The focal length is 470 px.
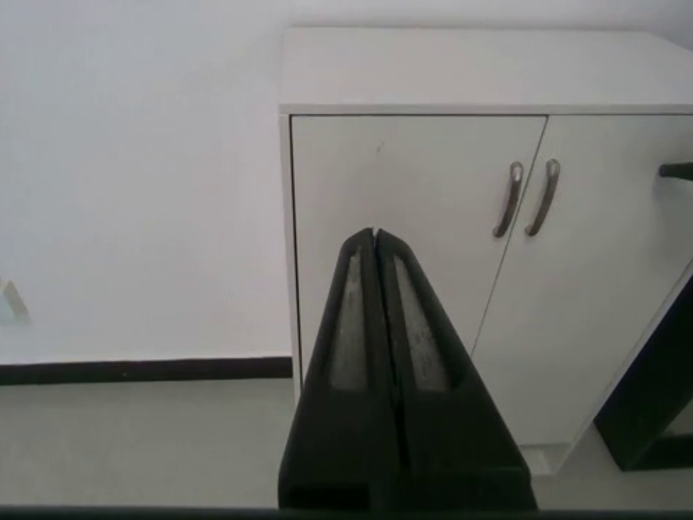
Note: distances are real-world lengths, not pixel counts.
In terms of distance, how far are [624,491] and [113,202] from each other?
1153mm

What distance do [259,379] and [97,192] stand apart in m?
0.555

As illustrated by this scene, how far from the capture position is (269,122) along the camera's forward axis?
28.15 inches

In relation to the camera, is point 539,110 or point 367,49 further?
point 367,49

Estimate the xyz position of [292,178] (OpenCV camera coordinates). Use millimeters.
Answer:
(-53, -79, 458)

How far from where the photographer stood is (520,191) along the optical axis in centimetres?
50.9

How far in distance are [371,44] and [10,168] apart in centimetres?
58.8

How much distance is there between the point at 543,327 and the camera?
65.7cm

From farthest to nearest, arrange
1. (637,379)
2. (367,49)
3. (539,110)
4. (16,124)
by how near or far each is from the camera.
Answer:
1. (637,379)
2. (16,124)
3. (367,49)
4. (539,110)

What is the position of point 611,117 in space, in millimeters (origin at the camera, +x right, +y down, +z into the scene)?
(256, -138, 462)

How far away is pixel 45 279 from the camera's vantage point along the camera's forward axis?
0.873 m

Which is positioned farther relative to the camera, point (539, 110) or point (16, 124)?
point (16, 124)

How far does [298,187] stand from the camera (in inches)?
18.27

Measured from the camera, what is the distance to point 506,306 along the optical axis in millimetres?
625

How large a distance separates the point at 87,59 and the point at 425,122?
493mm

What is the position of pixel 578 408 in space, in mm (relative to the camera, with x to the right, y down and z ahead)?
(393, 251, 804)

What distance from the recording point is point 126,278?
88.9 cm

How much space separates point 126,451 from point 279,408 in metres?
0.331

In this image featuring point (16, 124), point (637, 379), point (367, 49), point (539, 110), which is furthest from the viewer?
point (637, 379)

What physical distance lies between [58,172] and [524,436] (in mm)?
917

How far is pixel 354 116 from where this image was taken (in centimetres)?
42.8

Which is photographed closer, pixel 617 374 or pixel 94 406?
pixel 617 374

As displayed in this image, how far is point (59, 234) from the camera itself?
81.2cm
